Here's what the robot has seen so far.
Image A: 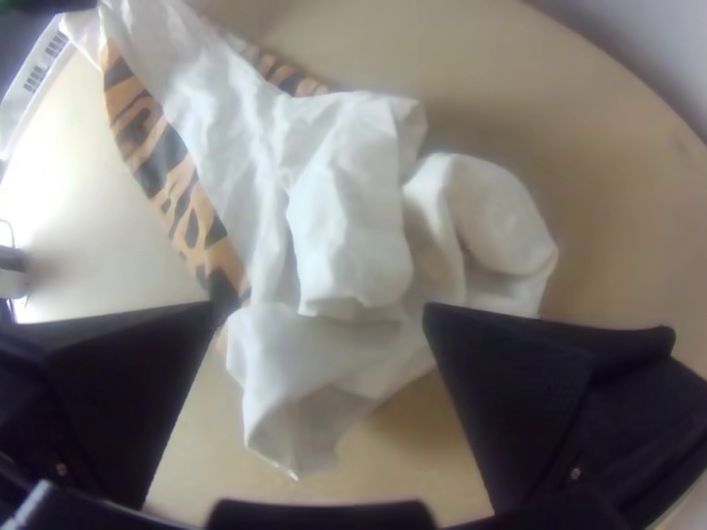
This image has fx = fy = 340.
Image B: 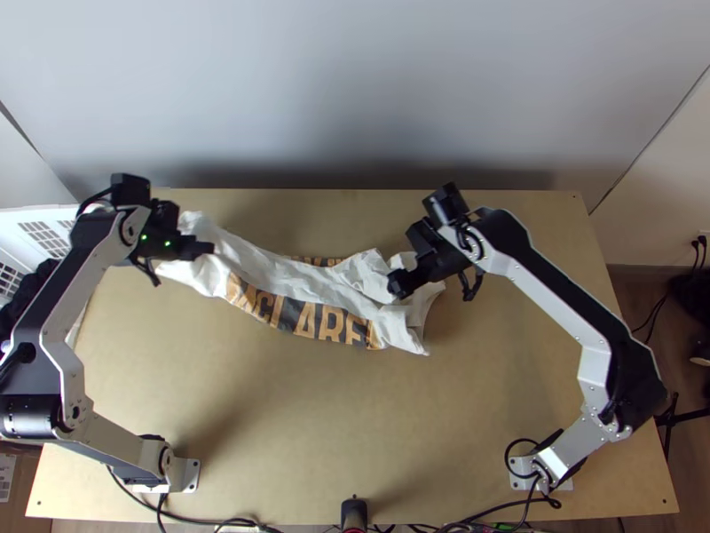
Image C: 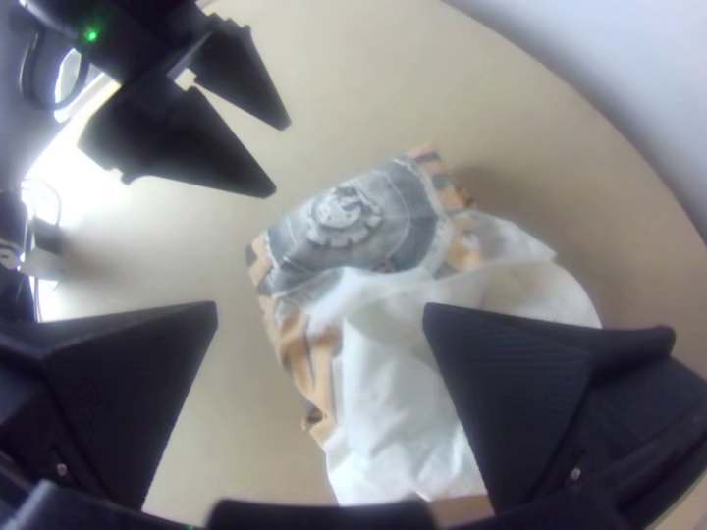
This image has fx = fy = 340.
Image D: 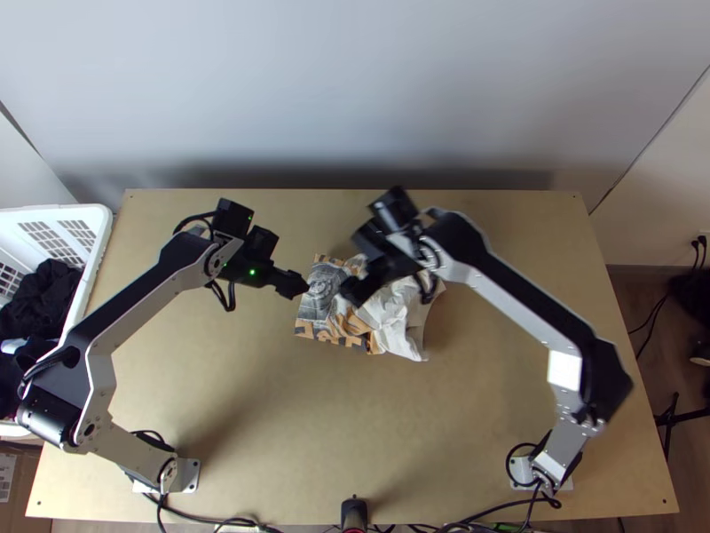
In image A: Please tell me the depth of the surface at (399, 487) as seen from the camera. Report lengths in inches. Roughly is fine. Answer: 9
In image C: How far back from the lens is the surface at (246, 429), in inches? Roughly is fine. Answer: 11
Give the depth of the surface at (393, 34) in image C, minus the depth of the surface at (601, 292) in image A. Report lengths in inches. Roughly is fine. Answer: 5
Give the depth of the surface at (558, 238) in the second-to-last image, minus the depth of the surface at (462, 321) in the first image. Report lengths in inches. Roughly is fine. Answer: 7
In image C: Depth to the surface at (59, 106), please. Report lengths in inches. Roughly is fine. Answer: 17
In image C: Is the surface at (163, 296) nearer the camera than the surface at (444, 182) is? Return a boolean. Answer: false
